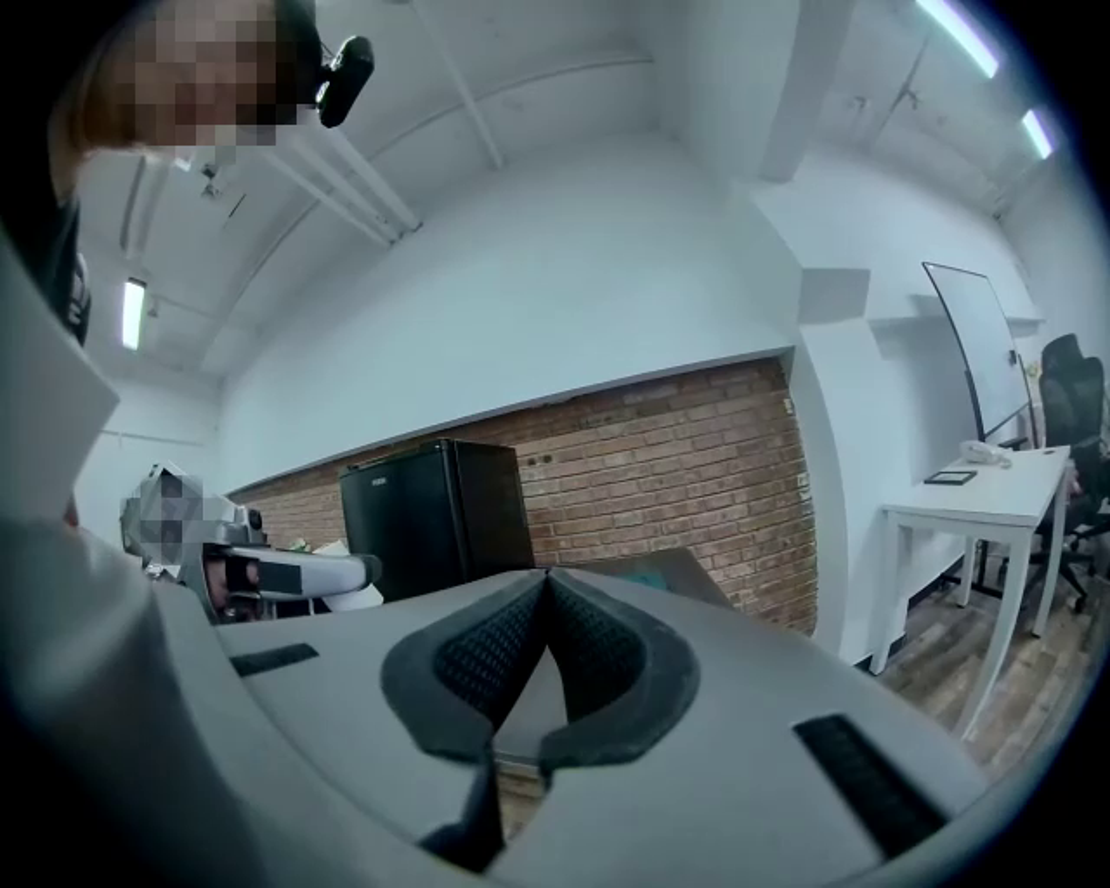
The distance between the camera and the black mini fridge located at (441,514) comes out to 0.52 m.
